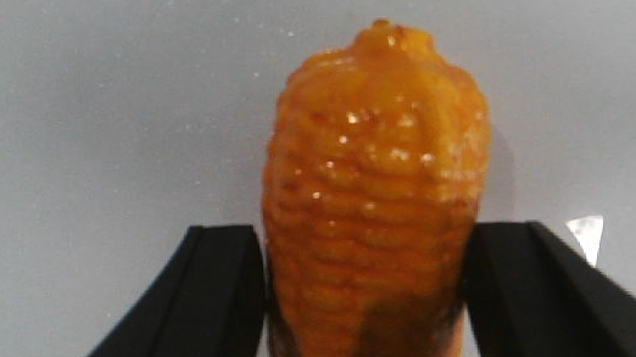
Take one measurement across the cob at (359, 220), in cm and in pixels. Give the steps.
Real size ≈ 3.7 cm
Endpoints: (262, 208), (469, 234)
Size in pixels = sqrt((469 - 262)^2 + (234 - 208)^2) = 209 px
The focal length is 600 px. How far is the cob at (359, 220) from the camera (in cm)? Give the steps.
Distance = focal length * real size / size in pixels = 600 * 3.7 / 209 = 10.6 cm
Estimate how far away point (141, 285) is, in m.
0.16
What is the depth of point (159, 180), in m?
0.16
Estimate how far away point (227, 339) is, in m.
0.08
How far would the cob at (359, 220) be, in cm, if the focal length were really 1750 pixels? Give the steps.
Distance = focal length * real size / size in pixels = 1750 * 3.7 / 209 = 31.0 cm
